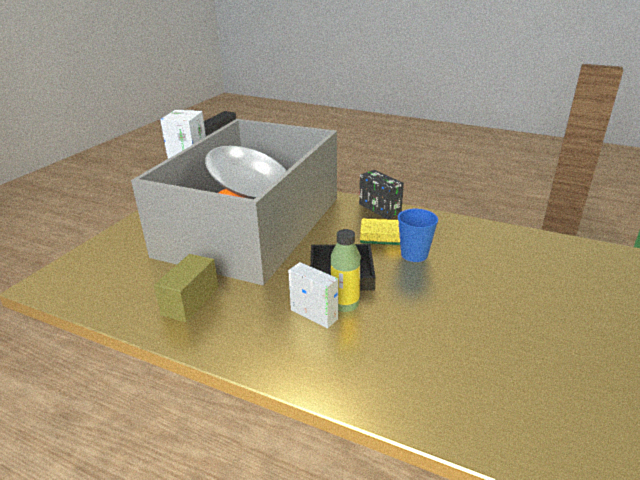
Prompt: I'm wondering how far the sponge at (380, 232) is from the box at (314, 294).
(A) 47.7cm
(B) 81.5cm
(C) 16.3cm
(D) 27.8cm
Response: D

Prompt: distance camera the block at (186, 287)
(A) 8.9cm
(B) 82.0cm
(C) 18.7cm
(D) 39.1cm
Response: B

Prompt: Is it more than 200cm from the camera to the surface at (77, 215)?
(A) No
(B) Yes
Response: B

